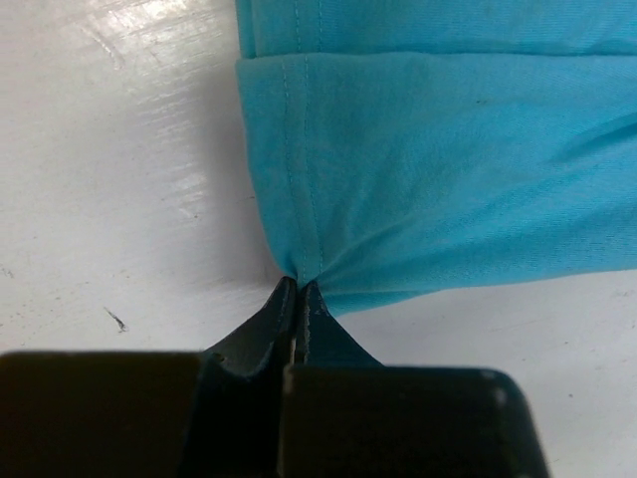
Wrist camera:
Which one is farther, camera-wise: point (163, 300) or point (617, 53)? Answer in JSON.
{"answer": "point (163, 300)"}
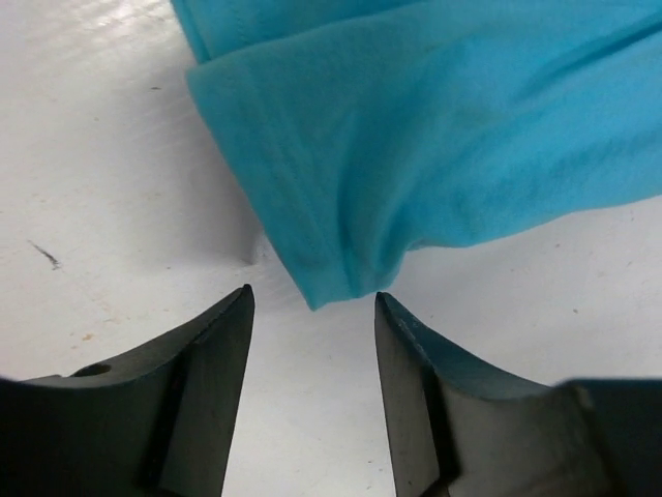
Which one is farther, camera-wise: point (439, 412) or point (358, 156)? Answer in JSON.
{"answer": "point (358, 156)"}
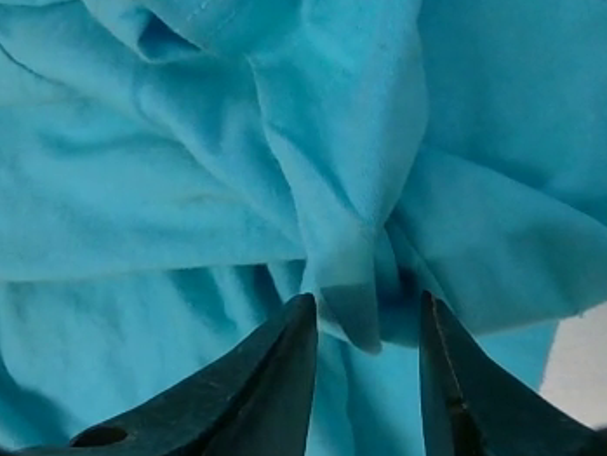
Which one is farther, camera-wise: point (275, 103) or point (225, 295)? Answer in JSON.
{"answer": "point (225, 295)"}
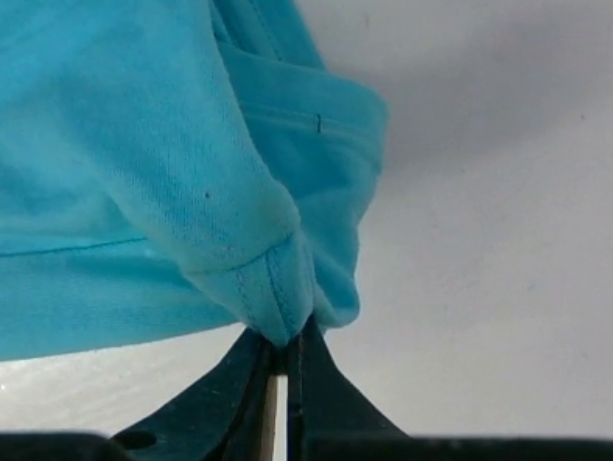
Which one is farther, camera-wise: point (537, 329) or point (50, 228)? Answer in JSON.
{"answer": "point (537, 329)"}
